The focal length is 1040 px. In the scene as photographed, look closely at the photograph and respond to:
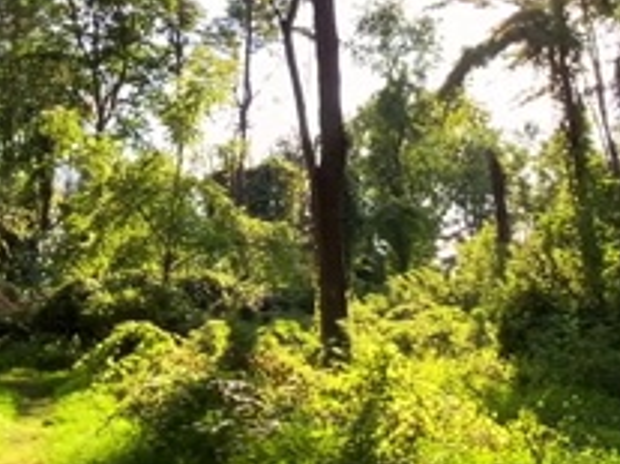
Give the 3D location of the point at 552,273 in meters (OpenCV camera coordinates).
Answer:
(4.25, 0.69, 18.99)

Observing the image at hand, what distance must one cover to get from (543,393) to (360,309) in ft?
13.0

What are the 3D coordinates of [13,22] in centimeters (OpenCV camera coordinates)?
(-715, -504, 2434)

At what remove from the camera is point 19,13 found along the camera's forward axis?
2422 cm

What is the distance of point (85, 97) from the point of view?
29477 mm

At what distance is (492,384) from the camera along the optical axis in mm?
11344

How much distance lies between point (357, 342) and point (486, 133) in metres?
33.1

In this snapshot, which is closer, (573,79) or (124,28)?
(573,79)

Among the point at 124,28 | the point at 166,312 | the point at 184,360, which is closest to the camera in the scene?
the point at 184,360

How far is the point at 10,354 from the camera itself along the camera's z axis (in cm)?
2154

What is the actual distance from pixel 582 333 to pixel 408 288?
19.1 feet

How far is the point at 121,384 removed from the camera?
1097 cm

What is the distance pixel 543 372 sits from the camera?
13.1 meters

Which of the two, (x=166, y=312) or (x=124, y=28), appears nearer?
(x=166, y=312)

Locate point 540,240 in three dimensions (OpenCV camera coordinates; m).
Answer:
(4.22, 0.12, 19.73)

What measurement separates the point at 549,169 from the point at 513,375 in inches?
716

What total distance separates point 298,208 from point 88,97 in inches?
498

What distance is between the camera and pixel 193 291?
23369 millimetres

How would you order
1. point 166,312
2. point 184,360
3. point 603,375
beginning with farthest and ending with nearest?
point 166,312 > point 603,375 > point 184,360

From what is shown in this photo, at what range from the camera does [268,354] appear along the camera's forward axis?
10.3 m

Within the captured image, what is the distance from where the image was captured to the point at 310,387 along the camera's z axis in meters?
9.20

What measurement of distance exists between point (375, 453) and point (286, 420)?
4.24 feet
